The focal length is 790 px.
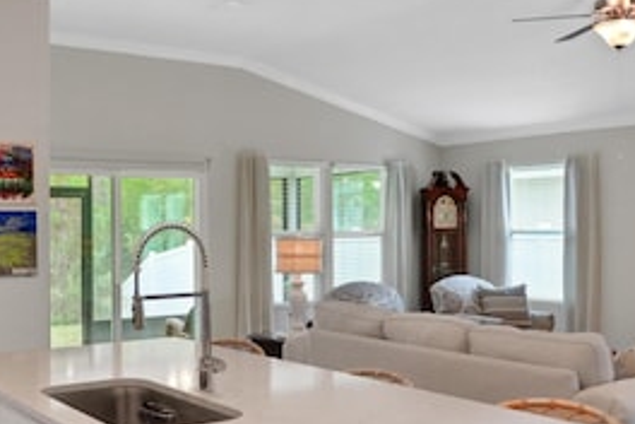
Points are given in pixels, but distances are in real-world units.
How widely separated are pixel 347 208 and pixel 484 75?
2042mm

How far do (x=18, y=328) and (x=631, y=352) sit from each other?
347 centimetres

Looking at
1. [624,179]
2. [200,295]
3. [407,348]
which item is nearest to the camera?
[200,295]

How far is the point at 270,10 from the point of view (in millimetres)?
5977

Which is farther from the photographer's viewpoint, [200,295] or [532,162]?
[532,162]

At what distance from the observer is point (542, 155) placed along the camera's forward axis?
8.92m

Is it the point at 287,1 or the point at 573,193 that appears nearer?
the point at 287,1

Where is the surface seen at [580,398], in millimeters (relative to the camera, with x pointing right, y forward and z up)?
(1191, 3892, -868)

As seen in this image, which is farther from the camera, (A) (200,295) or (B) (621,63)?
(B) (621,63)

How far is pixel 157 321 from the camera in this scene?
6.98 meters

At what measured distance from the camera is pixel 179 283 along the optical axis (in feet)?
23.8

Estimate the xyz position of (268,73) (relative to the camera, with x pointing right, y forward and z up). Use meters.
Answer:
(-0.51, 7.77, 1.35)

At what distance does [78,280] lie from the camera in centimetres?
645

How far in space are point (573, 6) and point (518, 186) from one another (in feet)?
11.7

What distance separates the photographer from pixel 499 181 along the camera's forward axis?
917cm

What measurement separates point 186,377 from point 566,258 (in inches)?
254

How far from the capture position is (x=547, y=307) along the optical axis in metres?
8.84

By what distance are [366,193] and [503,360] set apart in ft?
15.7

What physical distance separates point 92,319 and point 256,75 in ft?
9.33

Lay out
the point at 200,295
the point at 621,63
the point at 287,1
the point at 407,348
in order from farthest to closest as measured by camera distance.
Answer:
the point at 621,63 → the point at 287,1 → the point at 407,348 → the point at 200,295

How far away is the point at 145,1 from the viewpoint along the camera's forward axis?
5554 mm

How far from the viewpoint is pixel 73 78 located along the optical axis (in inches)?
252

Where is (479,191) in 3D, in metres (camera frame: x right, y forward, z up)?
(1.79, 9.45, 0.23)
